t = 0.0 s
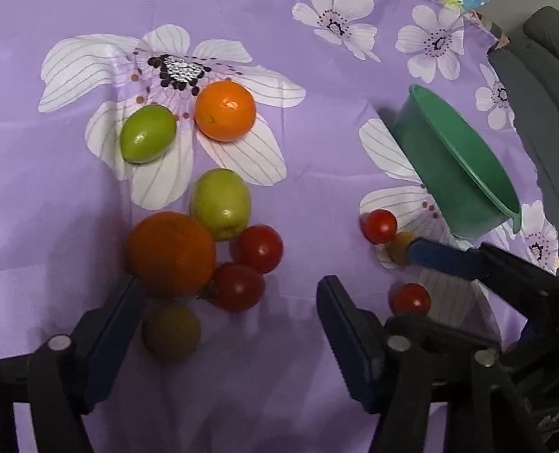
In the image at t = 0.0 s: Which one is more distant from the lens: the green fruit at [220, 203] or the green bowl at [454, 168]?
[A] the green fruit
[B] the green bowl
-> [B] the green bowl
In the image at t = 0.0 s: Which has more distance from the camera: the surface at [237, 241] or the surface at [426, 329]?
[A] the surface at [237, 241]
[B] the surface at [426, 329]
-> [A] the surface at [237, 241]
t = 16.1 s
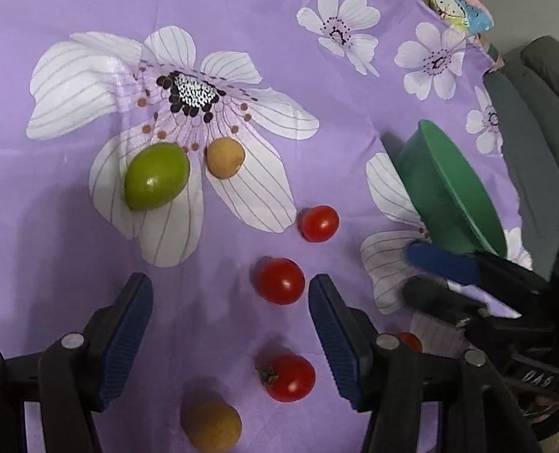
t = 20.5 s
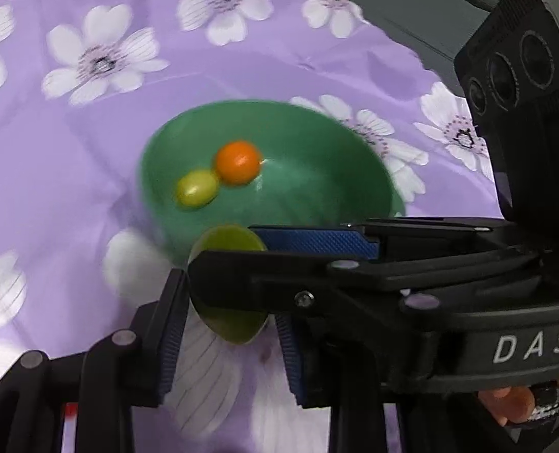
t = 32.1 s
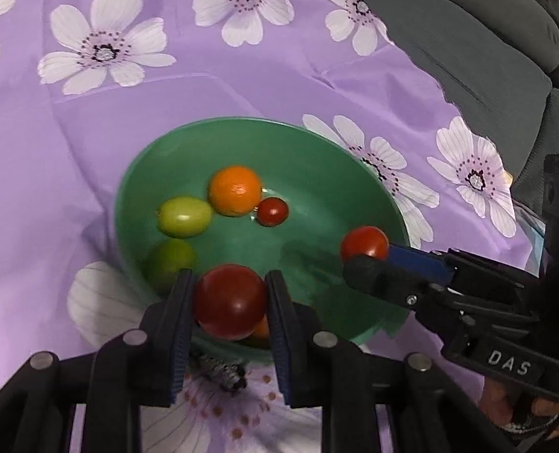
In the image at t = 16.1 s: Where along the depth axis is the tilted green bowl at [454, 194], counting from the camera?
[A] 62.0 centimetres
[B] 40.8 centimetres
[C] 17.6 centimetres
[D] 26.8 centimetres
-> [D] 26.8 centimetres
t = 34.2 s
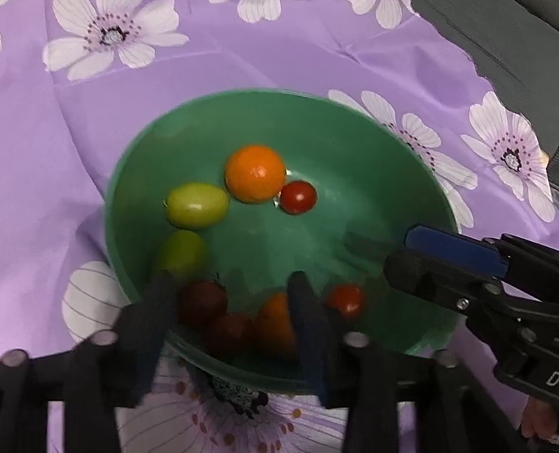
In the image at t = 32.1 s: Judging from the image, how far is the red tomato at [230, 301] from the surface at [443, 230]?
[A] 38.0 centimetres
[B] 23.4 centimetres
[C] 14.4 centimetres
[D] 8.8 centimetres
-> [A] 38.0 centimetres
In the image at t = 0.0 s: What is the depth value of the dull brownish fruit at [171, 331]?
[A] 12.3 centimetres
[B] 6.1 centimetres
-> [A] 12.3 centimetres
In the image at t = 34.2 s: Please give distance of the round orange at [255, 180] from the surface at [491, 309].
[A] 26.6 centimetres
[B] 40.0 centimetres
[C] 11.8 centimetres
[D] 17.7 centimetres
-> [D] 17.7 centimetres
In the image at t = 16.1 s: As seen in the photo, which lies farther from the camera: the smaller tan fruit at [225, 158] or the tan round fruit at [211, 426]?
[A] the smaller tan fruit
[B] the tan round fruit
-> [A] the smaller tan fruit
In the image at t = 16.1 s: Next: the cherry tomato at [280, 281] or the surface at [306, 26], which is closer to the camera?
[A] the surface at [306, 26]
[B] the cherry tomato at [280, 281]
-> [B] the cherry tomato at [280, 281]
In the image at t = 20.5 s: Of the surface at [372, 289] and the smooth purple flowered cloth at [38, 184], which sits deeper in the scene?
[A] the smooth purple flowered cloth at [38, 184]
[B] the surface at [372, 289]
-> [A] the smooth purple flowered cloth at [38, 184]
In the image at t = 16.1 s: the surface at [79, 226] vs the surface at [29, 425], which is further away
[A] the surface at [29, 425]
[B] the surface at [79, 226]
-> [B] the surface at [79, 226]
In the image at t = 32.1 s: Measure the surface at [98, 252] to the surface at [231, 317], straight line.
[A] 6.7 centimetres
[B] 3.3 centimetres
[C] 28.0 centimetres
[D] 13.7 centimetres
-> [D] 13.7 centimetres
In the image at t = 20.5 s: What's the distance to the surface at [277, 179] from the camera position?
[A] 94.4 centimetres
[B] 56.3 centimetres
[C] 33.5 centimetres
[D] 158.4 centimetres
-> [C] 33.5 centimetres
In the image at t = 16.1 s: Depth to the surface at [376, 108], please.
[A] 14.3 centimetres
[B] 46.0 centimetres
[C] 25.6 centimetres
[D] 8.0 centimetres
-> [B] 46.0 centimetres
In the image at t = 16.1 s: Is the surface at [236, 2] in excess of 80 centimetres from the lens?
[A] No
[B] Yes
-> [A] No
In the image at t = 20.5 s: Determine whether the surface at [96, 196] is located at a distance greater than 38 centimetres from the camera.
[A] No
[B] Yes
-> [A] No
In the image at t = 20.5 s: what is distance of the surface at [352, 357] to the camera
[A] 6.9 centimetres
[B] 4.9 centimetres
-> [A] 6.9 centimetres
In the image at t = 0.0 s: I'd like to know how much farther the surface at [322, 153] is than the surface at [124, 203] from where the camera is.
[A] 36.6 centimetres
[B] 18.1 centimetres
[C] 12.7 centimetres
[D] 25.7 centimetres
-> [C] 12.7 centimetres
